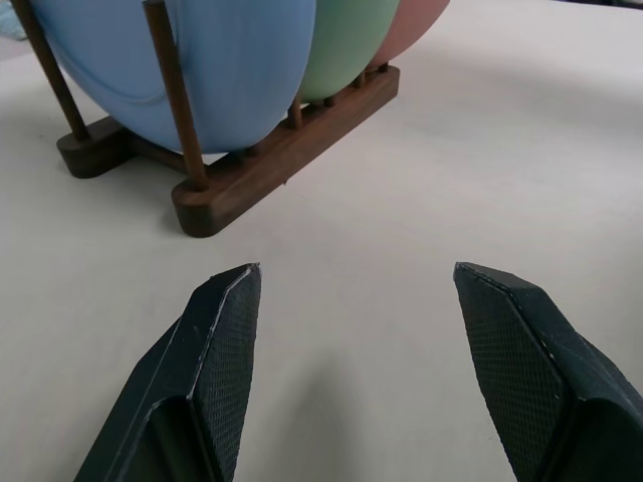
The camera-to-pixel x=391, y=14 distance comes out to 19.7cm.
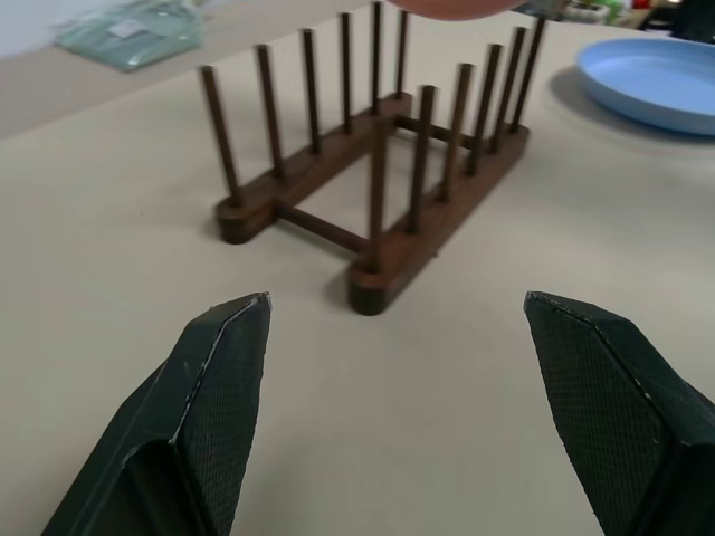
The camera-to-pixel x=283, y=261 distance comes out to 24.5cm.
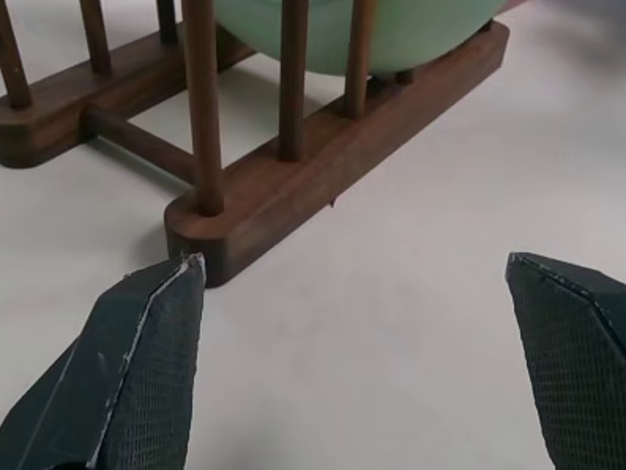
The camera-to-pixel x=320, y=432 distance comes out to 14.8cm.
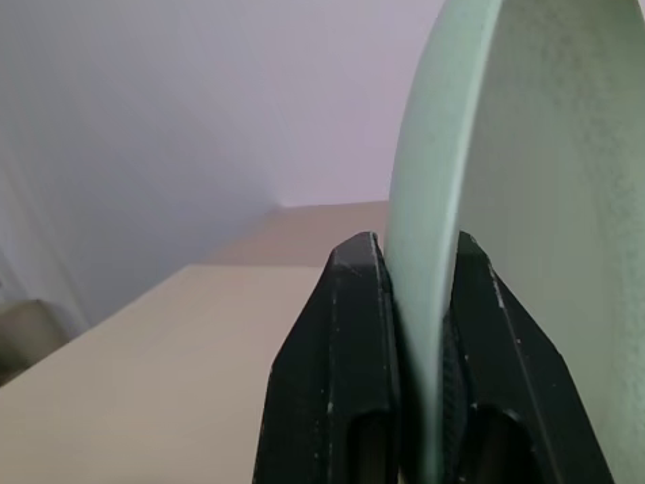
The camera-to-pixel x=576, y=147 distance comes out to 17.1cm.
